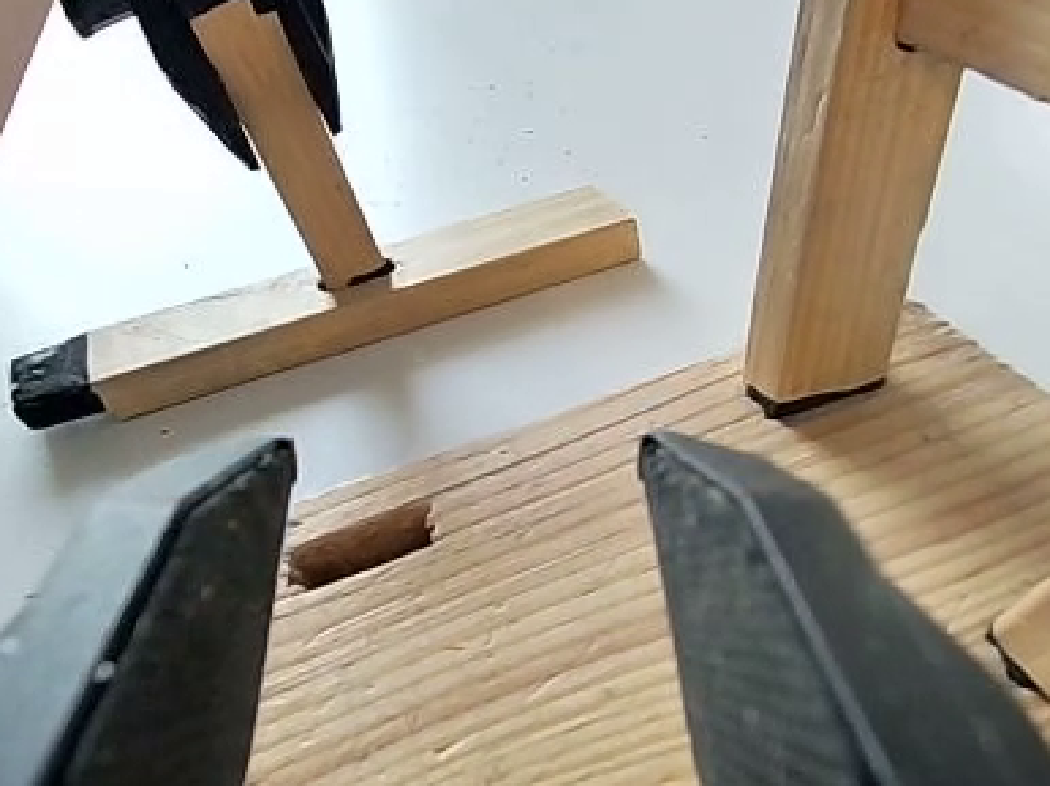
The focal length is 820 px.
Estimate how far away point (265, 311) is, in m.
0.306
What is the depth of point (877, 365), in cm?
21.7
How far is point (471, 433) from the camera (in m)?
0.267
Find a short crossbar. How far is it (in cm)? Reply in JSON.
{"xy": [289, 118], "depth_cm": 28.1}
